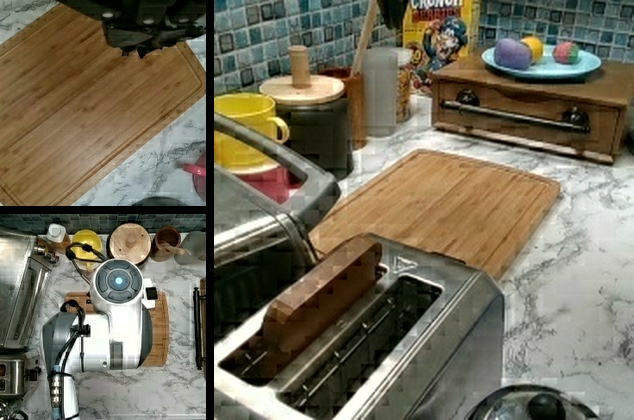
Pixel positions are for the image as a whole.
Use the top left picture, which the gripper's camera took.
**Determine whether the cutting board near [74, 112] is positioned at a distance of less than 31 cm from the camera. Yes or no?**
no

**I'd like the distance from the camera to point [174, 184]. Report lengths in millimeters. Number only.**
466

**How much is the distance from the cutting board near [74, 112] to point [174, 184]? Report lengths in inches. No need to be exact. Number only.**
8

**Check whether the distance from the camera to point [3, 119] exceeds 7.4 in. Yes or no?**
yes

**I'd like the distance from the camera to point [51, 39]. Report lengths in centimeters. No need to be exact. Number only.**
48

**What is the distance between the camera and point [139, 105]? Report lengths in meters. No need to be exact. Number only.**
0.47

